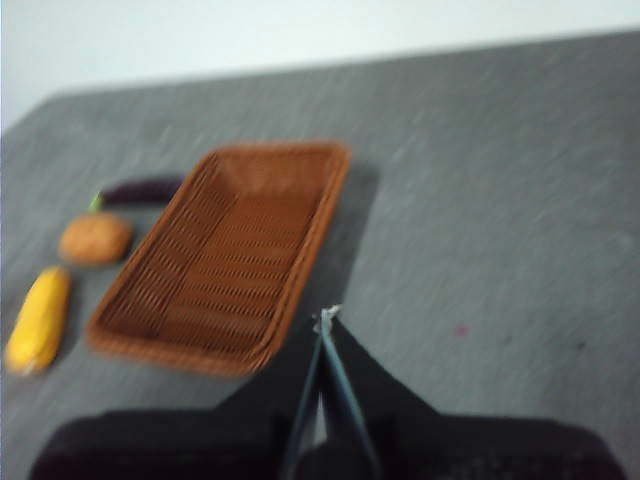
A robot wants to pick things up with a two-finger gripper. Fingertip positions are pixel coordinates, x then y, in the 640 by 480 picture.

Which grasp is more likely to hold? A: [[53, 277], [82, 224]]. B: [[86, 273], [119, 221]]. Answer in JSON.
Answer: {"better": "B", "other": "slips"}

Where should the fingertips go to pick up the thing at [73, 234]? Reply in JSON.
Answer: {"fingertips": [[95, 274], [121, 218]]}

